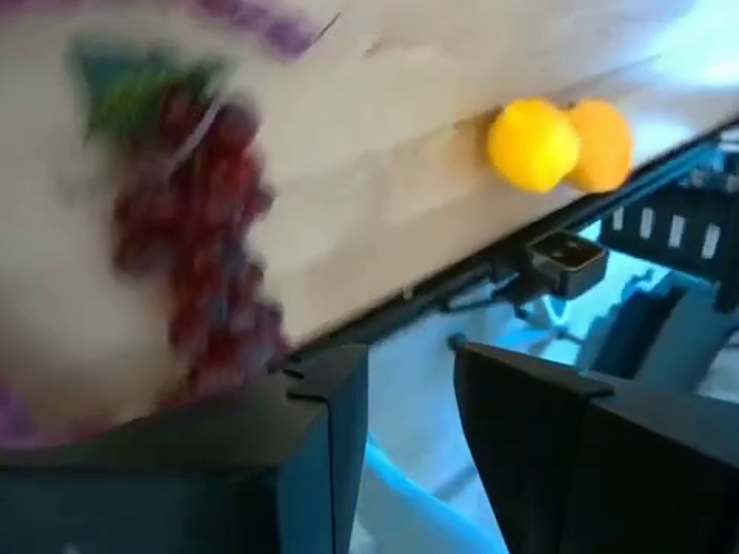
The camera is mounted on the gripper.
* **point <354, 188> camera depth:** 27 cm.
* **nearest pick (point <652, 174>, point <19, 257>):** Point <19, 257>.
* **range to point <511, 68>:** 31 cm.
* **viewer distance to point <681, 279>:** 80 cm.
* **point <288, 191> compared to point <222, 188>, nearer:** Point <222, 188>.
* **point <652, 174> → point <222, 188> length:** 43 cm.
